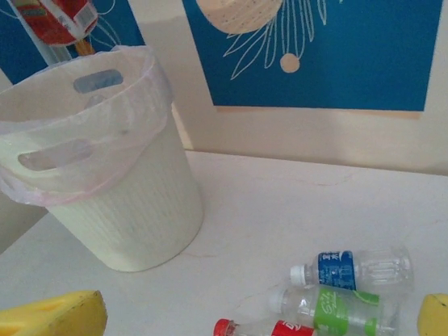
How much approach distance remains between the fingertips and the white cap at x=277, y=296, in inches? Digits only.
9.8
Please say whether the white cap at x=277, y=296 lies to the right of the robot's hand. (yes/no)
yes
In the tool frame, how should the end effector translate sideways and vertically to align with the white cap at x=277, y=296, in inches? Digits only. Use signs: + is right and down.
0.9, 9.6
